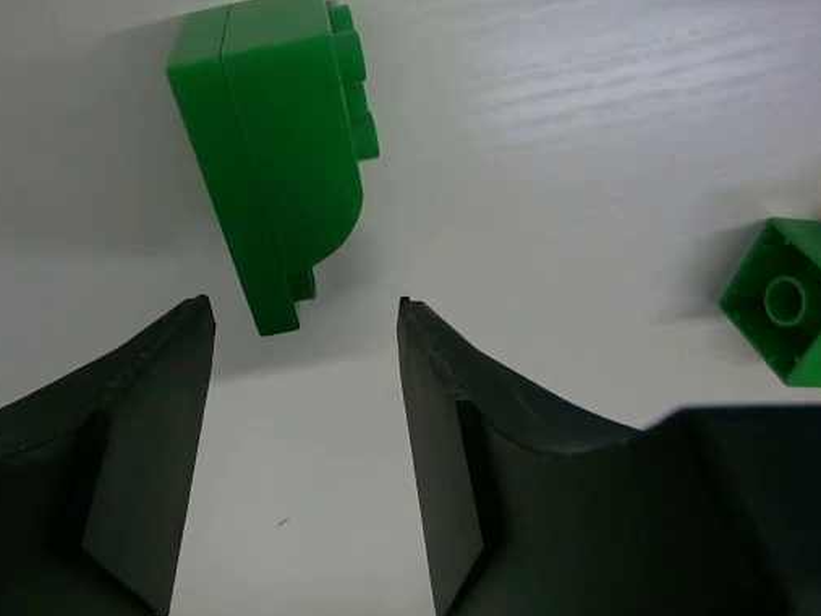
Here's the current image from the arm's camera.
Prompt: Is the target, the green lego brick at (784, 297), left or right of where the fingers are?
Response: Right.

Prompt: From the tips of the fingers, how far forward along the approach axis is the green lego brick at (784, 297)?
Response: 1.1 cm.

